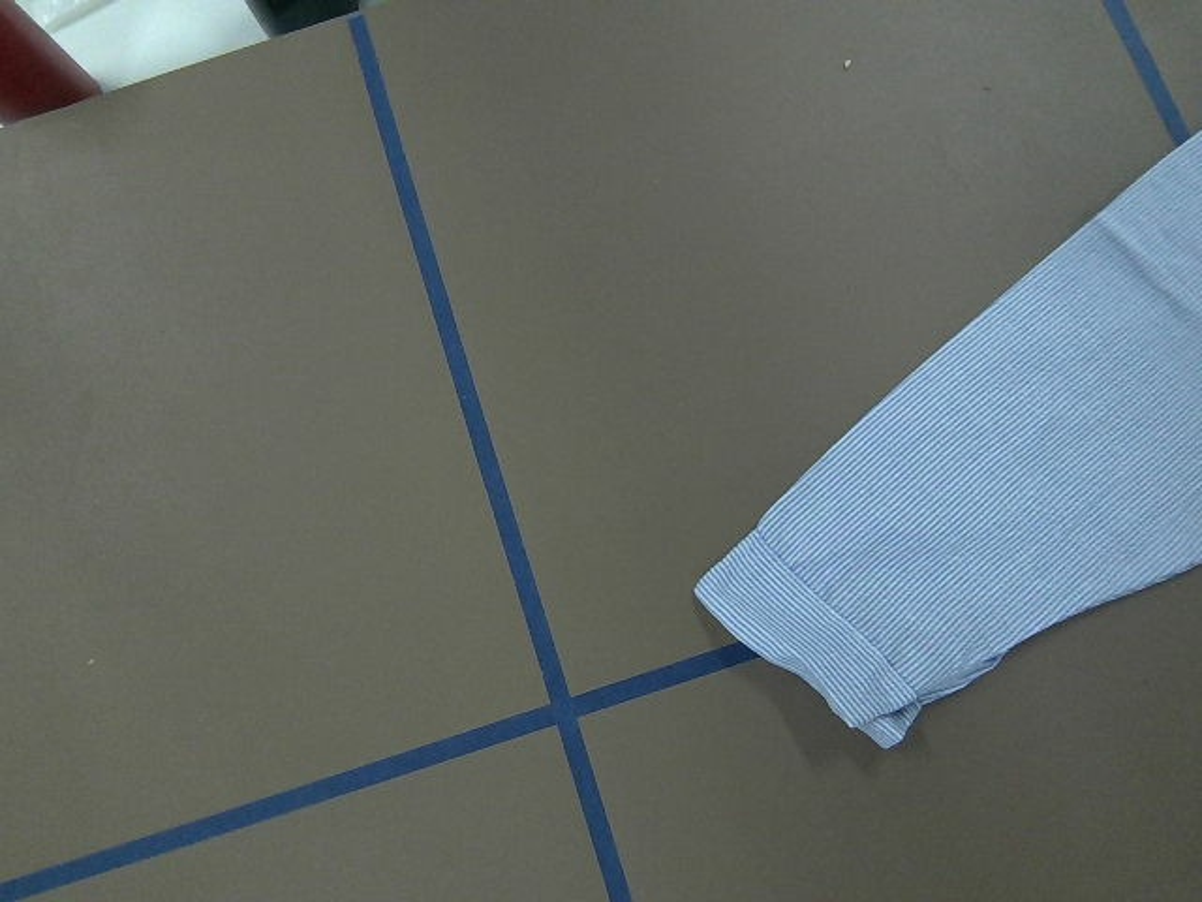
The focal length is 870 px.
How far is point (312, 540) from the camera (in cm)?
44.3
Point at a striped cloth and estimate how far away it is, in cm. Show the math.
Position in the image: (1017, 489)
Endpoints: (937, 352), (1140, 586)
Size in the image = √((1140 - 937)² + (586 - 352)²) = 310 px
Real size ≈ 14.9 cm
Distance = focal length · real size / size in the image = 870 · 14.9 / 310 = 41.8 cm
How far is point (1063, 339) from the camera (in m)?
0.445
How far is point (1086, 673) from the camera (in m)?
0.417
